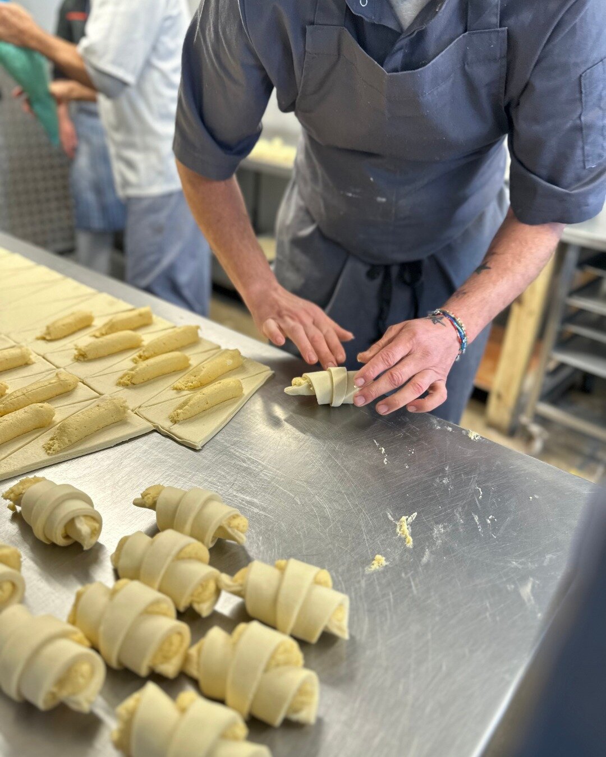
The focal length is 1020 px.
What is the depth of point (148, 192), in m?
2.164
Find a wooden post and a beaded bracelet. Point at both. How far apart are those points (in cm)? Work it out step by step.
Wooden post: pixel (518, 350), depth ≈ 227.1 cm
Beaded bracelet: pixel (457, 328), depth ≈ 126.7 cm
Difference across the image ≈ 28.9 cm
Depth difference = 227.1 − 126.7 = 100.4 cm
Straight-line distance = √(difference across the image² + depth difference²) = √(28.9² + 100.4²) = 104.5 cm
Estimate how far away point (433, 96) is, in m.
1.233
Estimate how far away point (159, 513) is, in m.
1.072
